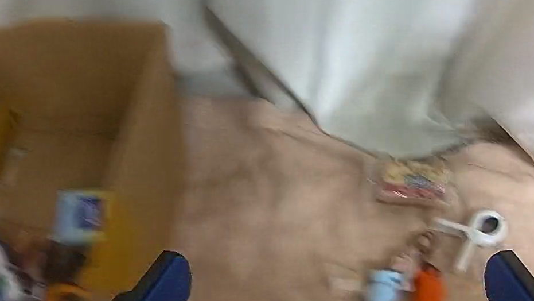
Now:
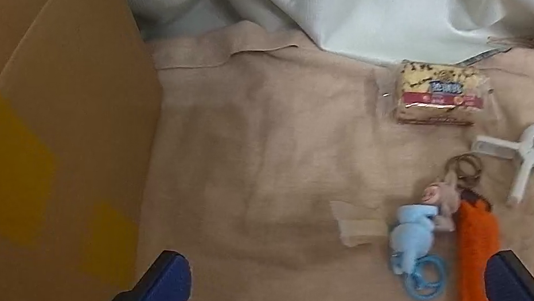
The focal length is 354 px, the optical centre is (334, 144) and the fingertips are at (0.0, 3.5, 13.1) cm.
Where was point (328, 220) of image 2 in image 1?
[318, 274]
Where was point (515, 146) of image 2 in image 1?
[464, 228]
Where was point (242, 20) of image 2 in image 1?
[259, 98]
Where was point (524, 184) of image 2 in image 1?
[467, 257]
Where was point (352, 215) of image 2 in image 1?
[336, 273]
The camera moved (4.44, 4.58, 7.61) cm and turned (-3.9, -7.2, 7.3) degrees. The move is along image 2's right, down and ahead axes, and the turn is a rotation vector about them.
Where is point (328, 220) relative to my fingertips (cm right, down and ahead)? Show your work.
Match in image 1: (318, 274)
Lens distortion: small
Without the rotation = (318, 274) rotated by (3.9, 7.2, -7.3) degrees = (377, 246)
Shift in x = 377 - 328 = 49 px
Pixels from centre = 377 - 334 = 43 px
Depth = (focal length * move right - pixels from centre * move ahead) / shift = (354 * 4.44 - 43 * 7.61) / 49 = (1571.76 - 327.23) / 49 = 1244.53 / 49 = 25.4 cm
Right of the camera ≈ -0.4 cm
Down from the camera ≈ 5.6 cm
From the fingertips = (right, down, depth) - fingertips = (-0.4, 5.6, 25.4) - (0.0, 3.5, 13.1) = (-0.4, 2.1, 12.3) cm
If I closed now, would that point be between the fingertips? no
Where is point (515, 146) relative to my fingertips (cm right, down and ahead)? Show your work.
Match in image 1: (464, 228)
Lens distortion: too large to triangulate
Depth ≈ 28.2 cm
Right of the camera ≈ 16.0 cm
Down from the camera ≈ 0.2 cm
From the fingertips = (right, down, depth) - fingertips = (16.0, 0.2, 28.2) - (0.0, 3.5, 13.1) = (16.0, -3.3, 15.1) cm
If I closed now, would that point be between the fingertips? no
